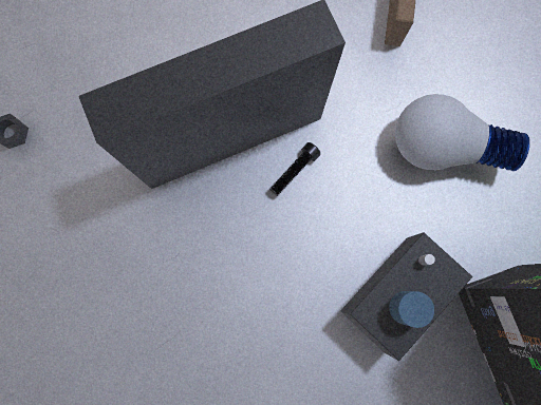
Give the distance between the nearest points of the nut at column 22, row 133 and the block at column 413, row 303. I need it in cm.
24.1
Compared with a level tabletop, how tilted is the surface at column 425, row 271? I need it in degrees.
0
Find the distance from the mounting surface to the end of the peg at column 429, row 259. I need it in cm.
1.1
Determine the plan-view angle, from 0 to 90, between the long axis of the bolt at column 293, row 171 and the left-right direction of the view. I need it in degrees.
48
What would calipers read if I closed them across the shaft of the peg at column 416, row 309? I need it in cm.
1.9
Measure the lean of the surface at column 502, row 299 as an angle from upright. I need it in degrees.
0
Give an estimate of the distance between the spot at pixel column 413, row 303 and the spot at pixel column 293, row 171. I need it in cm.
11.5
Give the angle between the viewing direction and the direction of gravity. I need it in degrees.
9
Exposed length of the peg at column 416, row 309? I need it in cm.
2.1
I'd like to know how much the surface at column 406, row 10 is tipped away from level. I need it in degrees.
0
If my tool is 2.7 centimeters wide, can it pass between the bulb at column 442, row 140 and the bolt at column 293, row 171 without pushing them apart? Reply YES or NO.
YES
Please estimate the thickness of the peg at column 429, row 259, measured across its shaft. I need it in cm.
0.6
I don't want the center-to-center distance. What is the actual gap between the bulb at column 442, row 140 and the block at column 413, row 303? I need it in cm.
4.3
